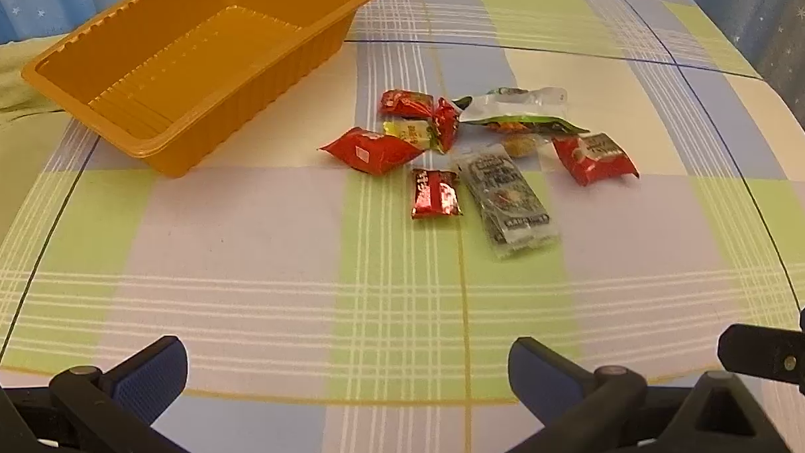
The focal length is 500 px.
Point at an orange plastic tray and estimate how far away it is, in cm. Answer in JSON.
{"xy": [189, 56], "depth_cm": 46.0}
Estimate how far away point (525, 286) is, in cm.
30.0
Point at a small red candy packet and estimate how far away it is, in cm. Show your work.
Position in the image: (362, 149)
Opposite edges: (365, 172), (375, 133)
Span in the image = sqrt((375 - 365)^2 + (172 - 133)^2) = 40 px
Physical span: about 2.8 cm
Distance = focal length * physical span / span in the image = 500 * 2.8 / 40 = 35.0 cm
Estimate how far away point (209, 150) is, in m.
0.372
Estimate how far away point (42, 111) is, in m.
0.961
